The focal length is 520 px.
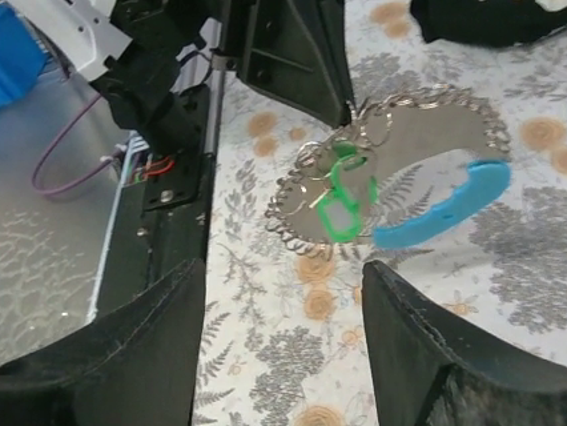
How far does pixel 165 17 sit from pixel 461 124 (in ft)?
0.827

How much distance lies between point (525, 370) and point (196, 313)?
83 mm

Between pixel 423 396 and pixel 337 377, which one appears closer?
pixel 423 396

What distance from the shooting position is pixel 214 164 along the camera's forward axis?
0.614 meters

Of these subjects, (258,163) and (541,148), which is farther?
(258,163)

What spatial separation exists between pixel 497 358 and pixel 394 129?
0.207 m

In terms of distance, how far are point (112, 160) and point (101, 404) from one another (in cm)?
65.4

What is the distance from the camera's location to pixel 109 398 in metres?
0.071

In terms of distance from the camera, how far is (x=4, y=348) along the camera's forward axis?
1.843 feet

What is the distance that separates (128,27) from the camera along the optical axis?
429 millimetres

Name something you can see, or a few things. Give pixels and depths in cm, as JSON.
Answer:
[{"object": "green key", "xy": [341, 199], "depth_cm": 30.3}]

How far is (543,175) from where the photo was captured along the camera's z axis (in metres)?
0.447

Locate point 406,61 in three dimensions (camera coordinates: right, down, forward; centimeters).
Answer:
(14.1, -17.3, 59.3)

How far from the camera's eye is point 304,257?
490 mm

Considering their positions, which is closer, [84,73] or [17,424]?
[17,424]

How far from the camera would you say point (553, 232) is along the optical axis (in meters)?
0.415

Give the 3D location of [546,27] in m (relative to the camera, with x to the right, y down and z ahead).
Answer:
(0.264, -0.186, 0.515)

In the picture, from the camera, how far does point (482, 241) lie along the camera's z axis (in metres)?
0.433
